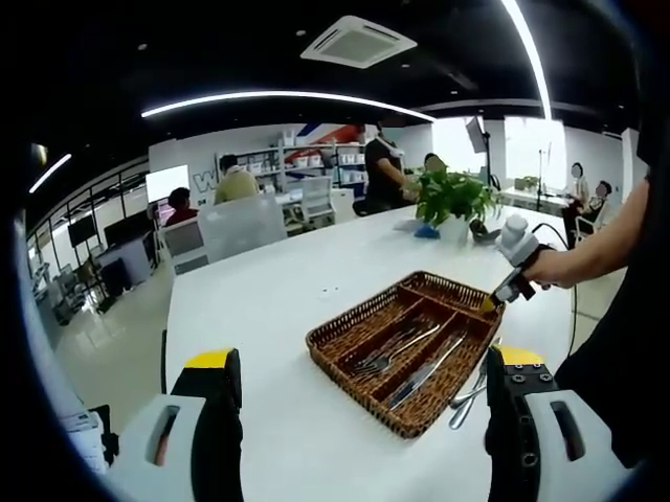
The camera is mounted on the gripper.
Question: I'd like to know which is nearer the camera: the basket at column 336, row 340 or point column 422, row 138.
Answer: basket at column 336, row 340

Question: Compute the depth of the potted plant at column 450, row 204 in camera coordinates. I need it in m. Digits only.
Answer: 0.78

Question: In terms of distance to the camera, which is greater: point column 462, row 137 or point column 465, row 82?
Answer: point column 462, row 137

